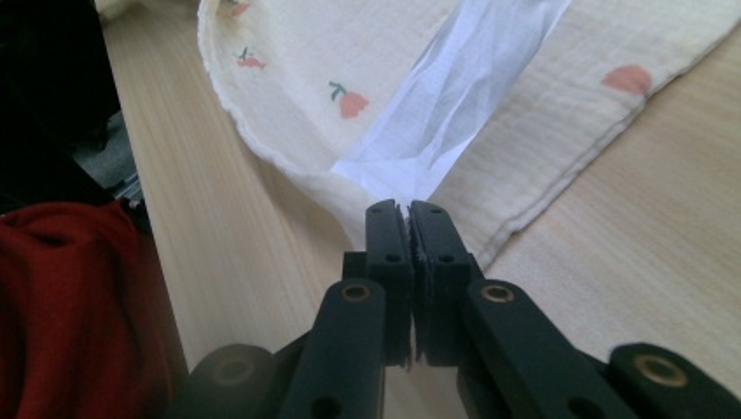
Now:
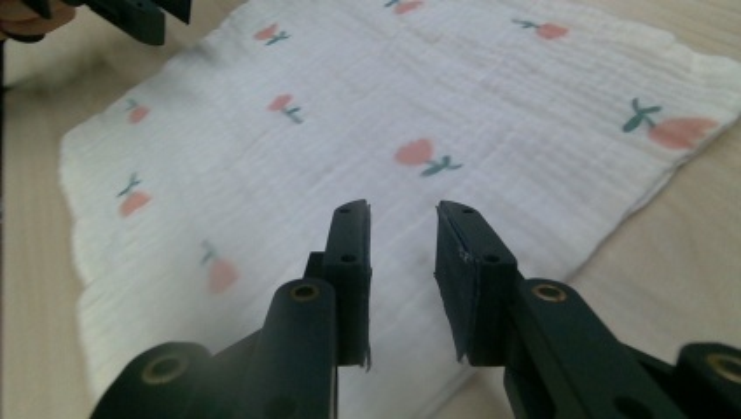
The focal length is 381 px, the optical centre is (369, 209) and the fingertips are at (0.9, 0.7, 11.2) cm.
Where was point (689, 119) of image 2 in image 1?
out of view
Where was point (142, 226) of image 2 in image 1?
[266, 75]
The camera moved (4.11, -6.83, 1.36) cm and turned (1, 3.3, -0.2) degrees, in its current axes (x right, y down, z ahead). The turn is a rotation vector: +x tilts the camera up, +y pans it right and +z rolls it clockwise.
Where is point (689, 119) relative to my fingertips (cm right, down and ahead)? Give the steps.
Match in image 1: out of view, so can't triangulate
Depth ≈ 14.4 cm
Right of the camera = (x - centre x) * depth / focal length = (689 - 369) * 14.4 / 381 = 12.1 cm
Down from the camera = (y - centre y) * depth / focal length = (119 - 209) * 14.4 / 381 = -3.4 cm
From the fingertips = (right, down, depth) - fingertips = (12.1, -3.4, 14.4) - (0.9, 0.7, 11.2) = (11.2, -4.1, 3.2) cm
Between the fingers? no
